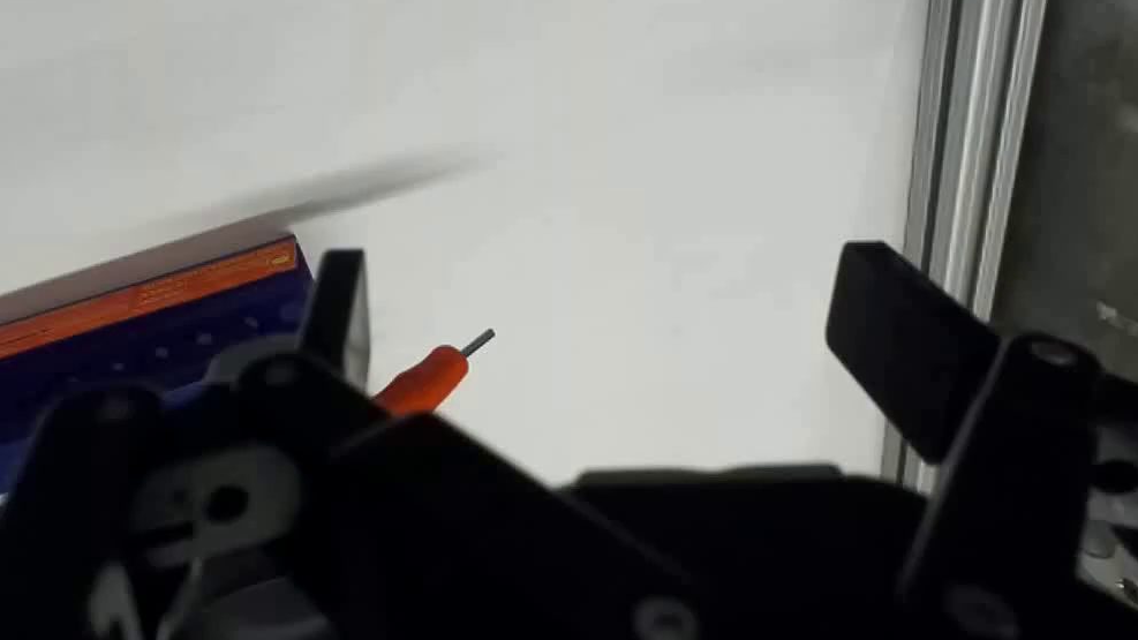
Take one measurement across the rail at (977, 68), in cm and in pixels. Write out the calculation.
Physical size ≈ 6.7 cm
Edges: (924, 58), (1031, 78)
Size in the image = √((1031 - 924)² + (78 - 58)²) = 109 px
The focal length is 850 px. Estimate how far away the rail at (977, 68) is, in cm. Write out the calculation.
Depth = focal length · physical size / size in the image = 850 · 6.7 / 109 = 52.2 cm
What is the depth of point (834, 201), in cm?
58.0
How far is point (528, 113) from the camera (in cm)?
48.2
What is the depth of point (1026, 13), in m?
0.520
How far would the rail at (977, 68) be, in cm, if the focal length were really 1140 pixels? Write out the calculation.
Depth = focal length · physical size / size in the image = 1140 · 6.7 / 109 = 70.1 cm
